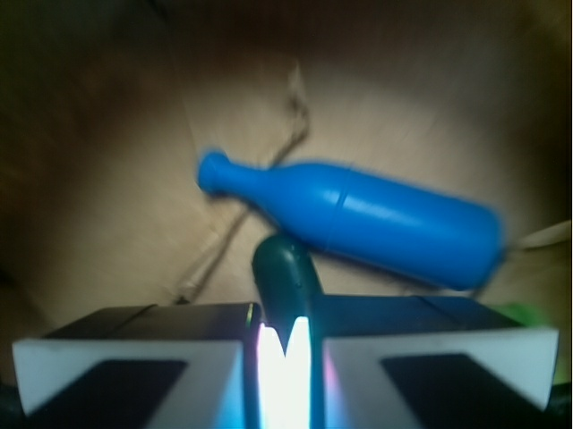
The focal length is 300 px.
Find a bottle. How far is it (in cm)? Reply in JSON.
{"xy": [426, 236], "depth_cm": 9.8}
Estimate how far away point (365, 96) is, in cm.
13.1
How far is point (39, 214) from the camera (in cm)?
13.2
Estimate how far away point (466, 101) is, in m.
0.121
